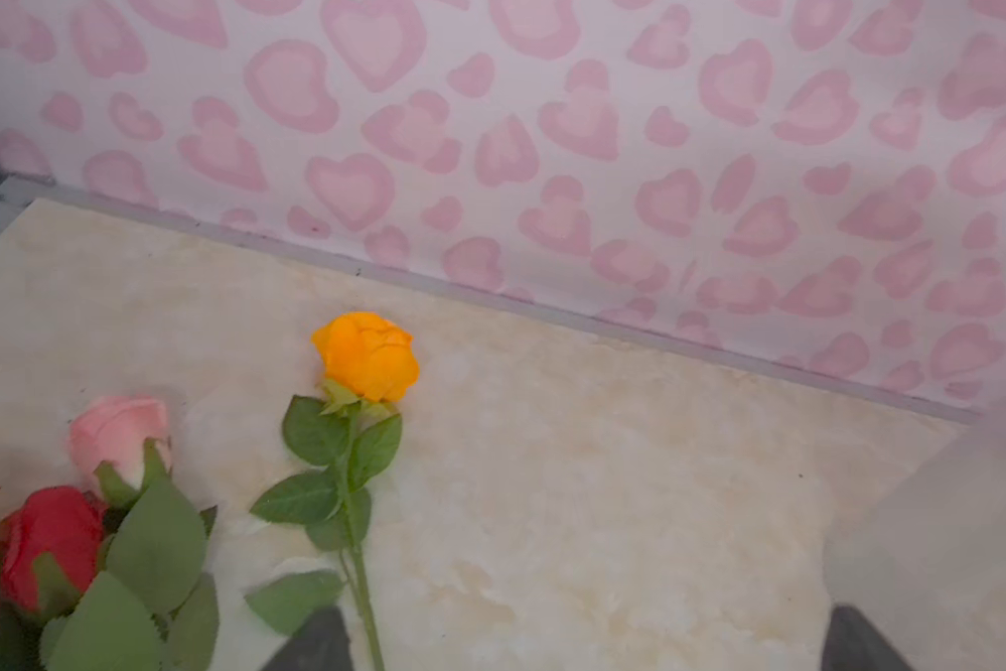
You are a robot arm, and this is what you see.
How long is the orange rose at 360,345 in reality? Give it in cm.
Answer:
roughly 7.3 centimetres
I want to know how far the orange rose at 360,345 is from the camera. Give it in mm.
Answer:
roughly 463 millimetres
